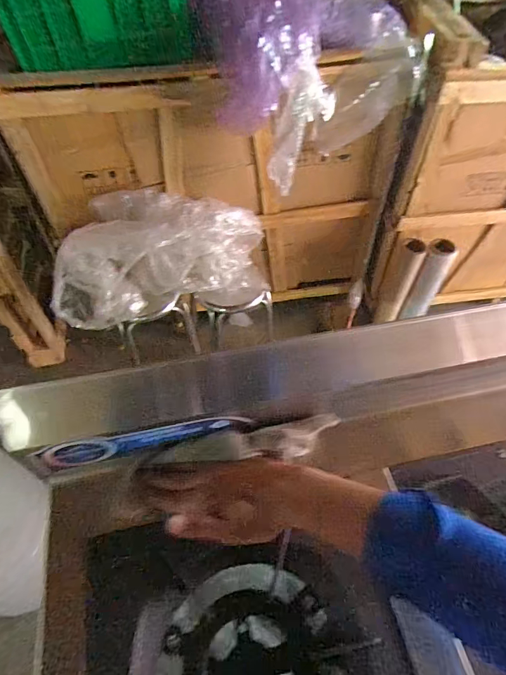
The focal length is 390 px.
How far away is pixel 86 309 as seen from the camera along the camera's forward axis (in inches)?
52.82

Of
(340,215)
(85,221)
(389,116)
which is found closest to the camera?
(389,116)

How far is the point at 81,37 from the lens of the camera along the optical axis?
3.593 ft

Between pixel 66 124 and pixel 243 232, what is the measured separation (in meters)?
0.619

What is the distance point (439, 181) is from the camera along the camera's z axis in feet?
4.533

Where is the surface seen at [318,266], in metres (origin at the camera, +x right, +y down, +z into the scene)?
(0.310, -0.337, 1.857)

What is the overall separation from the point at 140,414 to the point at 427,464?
407 mm

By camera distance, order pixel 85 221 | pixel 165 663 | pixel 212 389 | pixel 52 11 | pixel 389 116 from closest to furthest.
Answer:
pixel 165 663 → pixel 212 389 → pixel 52 11 → pixel 389 116 → pixel 85 221

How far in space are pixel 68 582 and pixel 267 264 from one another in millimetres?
1449

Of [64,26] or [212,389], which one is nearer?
[212,389]

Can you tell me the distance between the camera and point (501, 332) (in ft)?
4.154

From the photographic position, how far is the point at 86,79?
116.1 cm

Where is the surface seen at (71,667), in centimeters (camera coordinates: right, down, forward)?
(-16.8, 30.4, 36.2)

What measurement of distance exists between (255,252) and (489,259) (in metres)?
1.056

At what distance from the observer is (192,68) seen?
1138mm

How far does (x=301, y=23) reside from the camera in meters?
1.066

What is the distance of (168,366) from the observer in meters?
0.639

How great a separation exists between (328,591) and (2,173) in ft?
6.741

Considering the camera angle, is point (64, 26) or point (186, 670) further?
point (64, 26)

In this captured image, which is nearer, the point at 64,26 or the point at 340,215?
the point at 64,26

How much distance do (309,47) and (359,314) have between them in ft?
3.439

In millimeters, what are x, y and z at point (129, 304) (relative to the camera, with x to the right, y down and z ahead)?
(-414, -109, 1312)

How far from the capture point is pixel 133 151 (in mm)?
1275
